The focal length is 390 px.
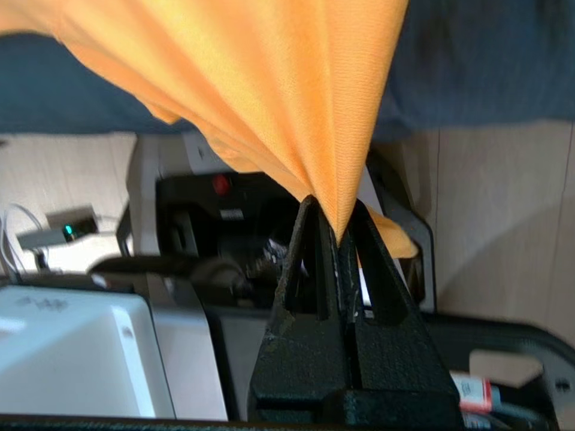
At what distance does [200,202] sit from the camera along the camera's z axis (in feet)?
2.159

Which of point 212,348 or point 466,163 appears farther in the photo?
point 466,163

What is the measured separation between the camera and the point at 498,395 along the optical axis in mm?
196

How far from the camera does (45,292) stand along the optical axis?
1.241 ft

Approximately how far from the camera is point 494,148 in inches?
26.44

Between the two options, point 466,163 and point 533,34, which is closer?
point 533,34

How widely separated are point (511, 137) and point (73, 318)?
0.691m

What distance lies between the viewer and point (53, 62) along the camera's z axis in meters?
0.255

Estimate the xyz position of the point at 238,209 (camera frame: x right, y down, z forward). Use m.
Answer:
(-0.078, -0.011, 0.630)

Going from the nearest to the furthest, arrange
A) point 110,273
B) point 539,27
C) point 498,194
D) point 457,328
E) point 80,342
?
point 539,27 → point 457,328 → point 80,342 → point 110,273 → point 498,194

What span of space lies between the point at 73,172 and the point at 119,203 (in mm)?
176

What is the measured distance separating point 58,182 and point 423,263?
1.087m

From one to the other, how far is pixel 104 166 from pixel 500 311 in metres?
1.033

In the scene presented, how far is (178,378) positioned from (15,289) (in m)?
0.218

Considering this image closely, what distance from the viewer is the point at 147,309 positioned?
1.079ft

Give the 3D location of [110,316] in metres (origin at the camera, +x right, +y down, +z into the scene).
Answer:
(-0.145, 0.083, 0.322)

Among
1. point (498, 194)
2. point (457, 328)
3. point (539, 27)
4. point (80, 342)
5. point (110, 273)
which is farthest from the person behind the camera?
point (498, 194)

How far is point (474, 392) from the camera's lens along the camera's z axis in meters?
0.200

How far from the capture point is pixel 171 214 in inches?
28.19

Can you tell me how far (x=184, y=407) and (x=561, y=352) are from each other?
0.870 ft

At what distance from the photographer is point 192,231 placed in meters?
0.730

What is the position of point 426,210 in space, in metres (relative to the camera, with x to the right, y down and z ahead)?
(0.276, -0.011, 0.762)

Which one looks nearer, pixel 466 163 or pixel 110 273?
pixel 110 273
